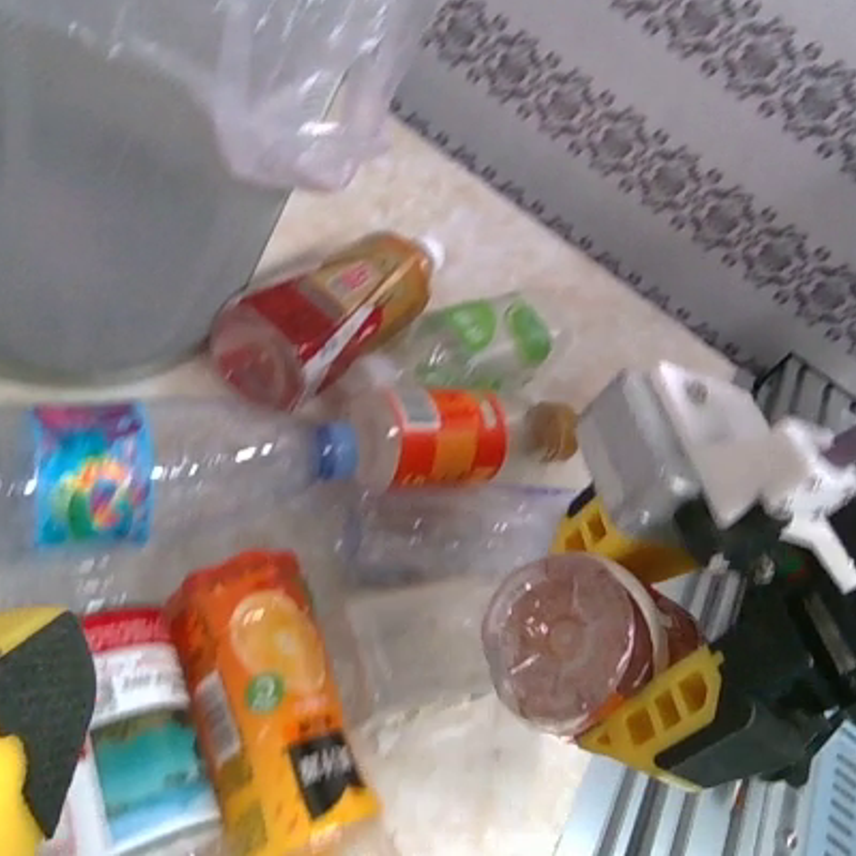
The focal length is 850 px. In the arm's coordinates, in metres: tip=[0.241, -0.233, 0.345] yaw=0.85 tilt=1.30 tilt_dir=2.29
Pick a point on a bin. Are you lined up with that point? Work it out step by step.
Bin: pixel (24, 193)
Spot straight below the gripper: below the image
Gap right in the image ~ -0.138 m
Gap up in the image ~ 0.253 m
Image right, in the arm's axes = (cos(yaw), sin(yaw)) = (cos(0.85), sin(0.85)) = (0.660, 0.751)
Image up, in the arm's axes = (-sin(yaw), cos(yaw)) = (-0.751, 0.660)
Move = gap right * image right + gap up * image up = -0.138 * (0.660, 0.751) + 0.253 * (-0.751, 0.660) = (-0.281, 0.063) m
Target = tip + move = (0.241, -0.233) + (-0.281, 0.063) = (-0.040, -0.170) m
Distance to move = sqrt((-0.281)**2 + 0.063**2) = 0.288 m
Lined up (within 0.02 m)? 0.288 >= 0.02, so no
